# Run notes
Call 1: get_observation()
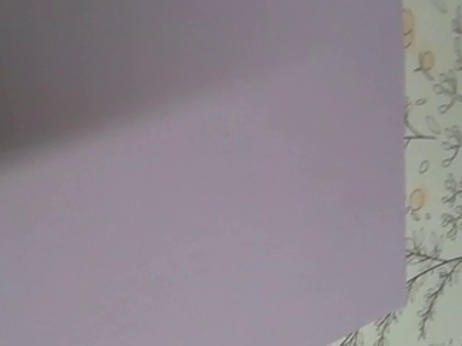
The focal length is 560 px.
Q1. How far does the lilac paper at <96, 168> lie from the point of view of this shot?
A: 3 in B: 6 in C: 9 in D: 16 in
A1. B

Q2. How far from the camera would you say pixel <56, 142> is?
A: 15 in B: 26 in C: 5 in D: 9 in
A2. C

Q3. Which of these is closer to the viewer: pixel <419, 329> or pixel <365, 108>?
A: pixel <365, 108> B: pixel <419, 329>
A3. A

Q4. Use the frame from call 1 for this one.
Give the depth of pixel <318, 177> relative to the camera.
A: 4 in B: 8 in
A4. B

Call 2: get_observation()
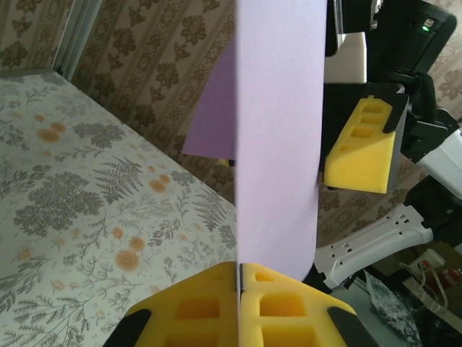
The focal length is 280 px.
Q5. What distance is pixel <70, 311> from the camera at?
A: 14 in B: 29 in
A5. A

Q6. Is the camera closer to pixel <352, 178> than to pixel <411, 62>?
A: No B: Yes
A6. B

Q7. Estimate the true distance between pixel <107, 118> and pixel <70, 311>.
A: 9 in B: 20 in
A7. B

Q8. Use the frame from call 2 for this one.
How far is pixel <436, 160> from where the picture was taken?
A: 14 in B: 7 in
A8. A

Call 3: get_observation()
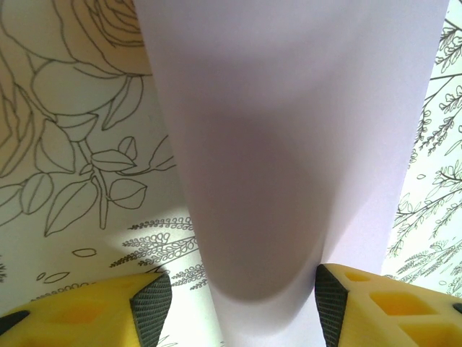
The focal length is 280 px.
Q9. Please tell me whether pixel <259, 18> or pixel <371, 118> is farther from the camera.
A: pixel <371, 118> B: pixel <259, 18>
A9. A

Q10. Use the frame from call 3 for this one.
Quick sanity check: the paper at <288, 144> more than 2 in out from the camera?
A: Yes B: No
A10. A

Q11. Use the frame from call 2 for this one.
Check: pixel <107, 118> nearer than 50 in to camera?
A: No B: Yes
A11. B

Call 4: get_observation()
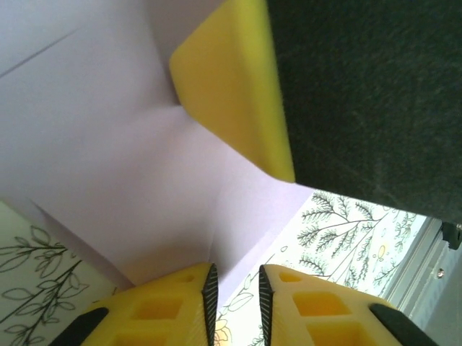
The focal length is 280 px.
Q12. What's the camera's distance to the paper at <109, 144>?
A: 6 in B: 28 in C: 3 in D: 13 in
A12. C

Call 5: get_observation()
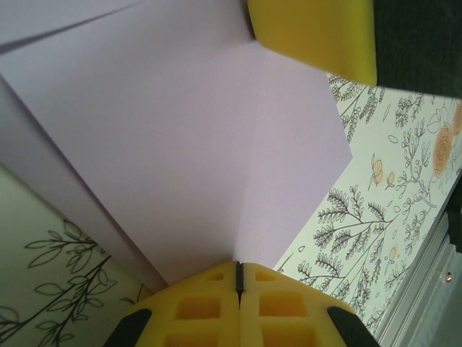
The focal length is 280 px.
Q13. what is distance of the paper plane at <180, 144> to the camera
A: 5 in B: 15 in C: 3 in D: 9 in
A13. C

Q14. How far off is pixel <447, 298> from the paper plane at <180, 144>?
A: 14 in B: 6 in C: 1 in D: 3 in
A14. A

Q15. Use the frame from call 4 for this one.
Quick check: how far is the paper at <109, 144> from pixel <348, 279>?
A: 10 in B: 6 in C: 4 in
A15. B

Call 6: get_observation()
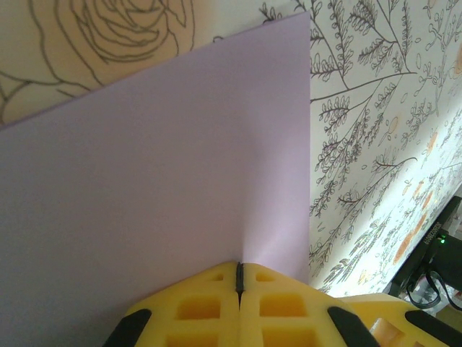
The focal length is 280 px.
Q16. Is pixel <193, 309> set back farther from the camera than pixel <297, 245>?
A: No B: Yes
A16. A

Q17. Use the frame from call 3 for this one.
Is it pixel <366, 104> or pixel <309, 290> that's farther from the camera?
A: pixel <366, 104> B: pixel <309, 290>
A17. B

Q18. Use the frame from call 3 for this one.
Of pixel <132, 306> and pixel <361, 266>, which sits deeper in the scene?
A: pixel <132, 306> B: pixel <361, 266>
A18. B

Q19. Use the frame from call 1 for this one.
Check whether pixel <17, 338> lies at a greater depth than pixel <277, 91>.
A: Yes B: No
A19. B

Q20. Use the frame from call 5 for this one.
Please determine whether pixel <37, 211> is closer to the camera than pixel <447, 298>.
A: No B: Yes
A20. B

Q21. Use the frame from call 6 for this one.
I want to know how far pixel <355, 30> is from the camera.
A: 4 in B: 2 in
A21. A

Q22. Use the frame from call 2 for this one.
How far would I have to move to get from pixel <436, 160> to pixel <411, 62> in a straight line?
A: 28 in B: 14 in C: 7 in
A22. C

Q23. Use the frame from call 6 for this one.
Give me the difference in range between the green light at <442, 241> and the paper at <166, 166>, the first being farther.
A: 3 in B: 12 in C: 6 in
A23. B

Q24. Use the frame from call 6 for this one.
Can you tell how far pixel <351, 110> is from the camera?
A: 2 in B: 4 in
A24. B

